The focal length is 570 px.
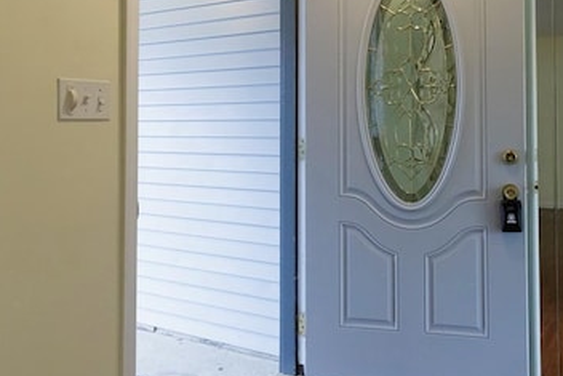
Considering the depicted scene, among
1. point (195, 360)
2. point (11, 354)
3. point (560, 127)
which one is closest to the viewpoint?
point (11, 354)

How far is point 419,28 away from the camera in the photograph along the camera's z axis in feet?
8.17

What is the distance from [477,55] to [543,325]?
1.19m

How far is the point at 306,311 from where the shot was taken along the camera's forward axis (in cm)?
265

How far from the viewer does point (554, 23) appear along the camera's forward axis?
2.29m

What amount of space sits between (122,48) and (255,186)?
4.93ft

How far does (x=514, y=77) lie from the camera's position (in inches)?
90.3

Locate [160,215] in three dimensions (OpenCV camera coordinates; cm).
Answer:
(-75, 17, 366)

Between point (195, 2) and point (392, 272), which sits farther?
point (195, 2)

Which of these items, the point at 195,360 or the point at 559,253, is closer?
the point at 559,253

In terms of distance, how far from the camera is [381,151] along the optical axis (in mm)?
2551

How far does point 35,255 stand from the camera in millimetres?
1538

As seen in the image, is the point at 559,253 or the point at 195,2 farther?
the point at 195,2

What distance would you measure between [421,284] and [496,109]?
81 centimetres

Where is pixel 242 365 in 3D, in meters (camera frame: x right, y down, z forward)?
(-0.20, 0.94, 3.06)

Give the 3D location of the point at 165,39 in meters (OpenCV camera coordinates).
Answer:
(-0.70, -0.90, 3.54)

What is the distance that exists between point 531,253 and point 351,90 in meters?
1.07

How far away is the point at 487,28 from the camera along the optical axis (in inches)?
92.1

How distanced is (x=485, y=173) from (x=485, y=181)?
0.03 meters

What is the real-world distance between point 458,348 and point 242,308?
1.29 meters

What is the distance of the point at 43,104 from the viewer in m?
1.54

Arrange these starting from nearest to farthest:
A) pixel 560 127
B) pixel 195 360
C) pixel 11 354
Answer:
pixel 11 354 < pixel 560 127 < pixel 195 360

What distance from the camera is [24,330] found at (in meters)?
1.52
